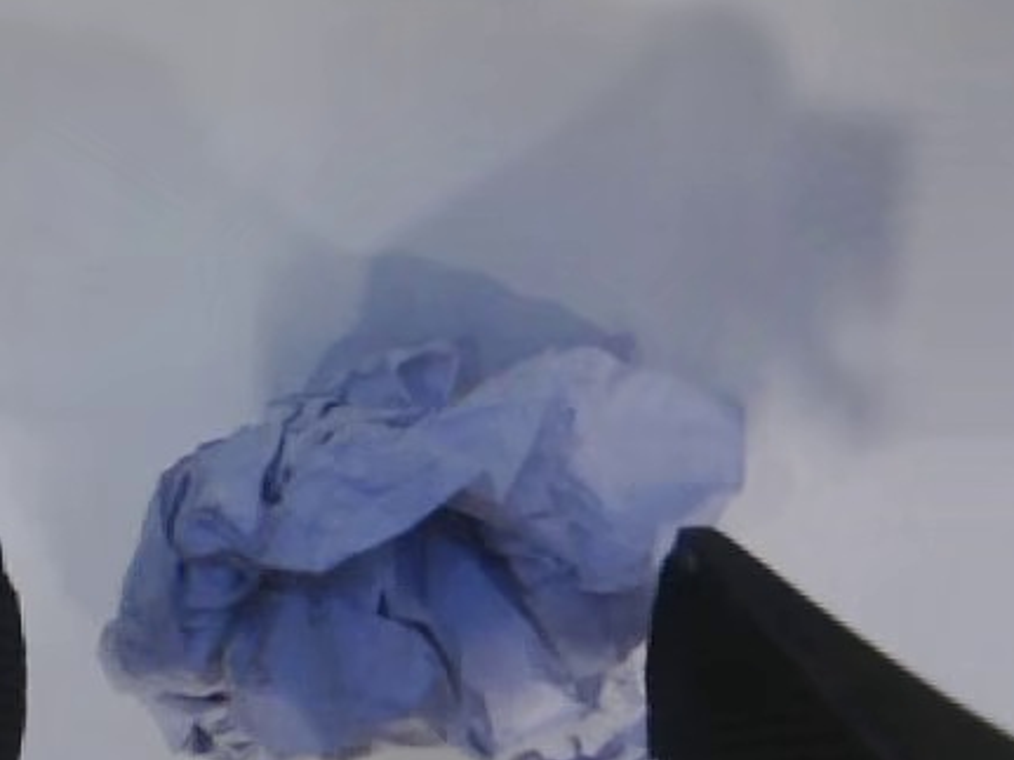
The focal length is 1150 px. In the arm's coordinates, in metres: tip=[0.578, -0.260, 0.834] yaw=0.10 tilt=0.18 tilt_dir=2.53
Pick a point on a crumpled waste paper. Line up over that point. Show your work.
Crumpled waste paper: pixel (429, 558)
Where the gripper would land: (327, 567)
Offset right in the picture ≈ 0.011 m
Offset up in the picture ≈ 0.001 m
Picture right, in the arm's axes = (cos(yaw), sin(yaw)) = (cos(0.10), sin(0.10)) = (0.995, 0.100)
Picture up, in the arm's axes = (-sin(yaw), cos(yaw)) = (-0.100, 0.995)
Move = offset right · picture right + offset up · picture up = 0.011 · (0.995, 0.100) + 0.001 · (-0.100, 0.995) = (0.011, 0.002) m
Goal = tip + move = (0.578, -0.260) + (0.011, 0.002) = (0.589, -0.258) m
Distance to move = √(0.011² + 0.002²) = 0.011 m
Lined up already (within 0.02 m)? 0.011 < 0.02, so yes
